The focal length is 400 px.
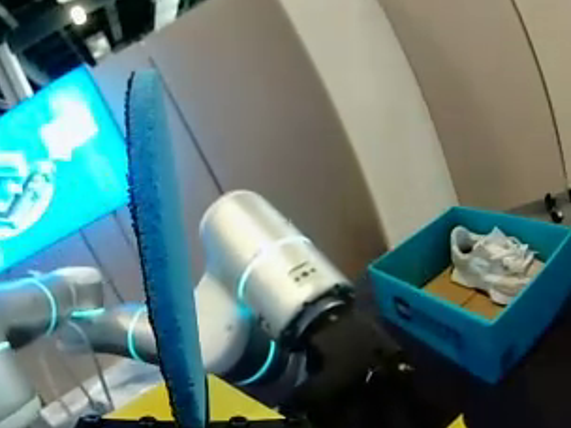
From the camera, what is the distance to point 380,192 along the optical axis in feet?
6.365

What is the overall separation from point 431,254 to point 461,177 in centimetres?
162.1

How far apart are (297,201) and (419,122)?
0.889 meters

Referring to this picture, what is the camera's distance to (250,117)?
1870 millimetres

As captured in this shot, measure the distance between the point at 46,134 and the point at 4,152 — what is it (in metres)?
0.229

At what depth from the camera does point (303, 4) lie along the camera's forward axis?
1700mm

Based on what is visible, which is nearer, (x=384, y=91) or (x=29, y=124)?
(x=29, y=124)

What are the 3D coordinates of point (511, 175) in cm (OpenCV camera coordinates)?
(134.9, -23.3, 205.1)

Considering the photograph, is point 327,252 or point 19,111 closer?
point 19,111

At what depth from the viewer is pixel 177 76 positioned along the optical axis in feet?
5.975

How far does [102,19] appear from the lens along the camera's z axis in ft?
19.938

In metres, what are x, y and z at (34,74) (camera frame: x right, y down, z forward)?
(-4.320, -2.616, 5.708)

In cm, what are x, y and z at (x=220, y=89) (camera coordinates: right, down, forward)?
(-29.5, -60.8, 183.5)

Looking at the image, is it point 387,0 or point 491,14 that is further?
point 387,0

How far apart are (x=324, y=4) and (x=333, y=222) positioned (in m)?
1.100

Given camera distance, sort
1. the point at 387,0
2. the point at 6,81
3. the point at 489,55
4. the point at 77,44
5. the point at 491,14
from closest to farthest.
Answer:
the point at 491,14 → the point at 489,55 → the point at 387,0 → the point at 6,81 → the point at 77,44

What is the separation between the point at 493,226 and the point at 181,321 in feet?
2.940

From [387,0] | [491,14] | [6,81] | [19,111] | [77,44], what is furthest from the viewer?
[77,44]

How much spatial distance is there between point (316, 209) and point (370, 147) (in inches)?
16.34

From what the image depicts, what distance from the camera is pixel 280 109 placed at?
6.012 ft

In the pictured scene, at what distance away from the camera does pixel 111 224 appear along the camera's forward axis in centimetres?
188.6

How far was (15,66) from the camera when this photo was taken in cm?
491.2

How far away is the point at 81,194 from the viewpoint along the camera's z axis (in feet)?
5.080
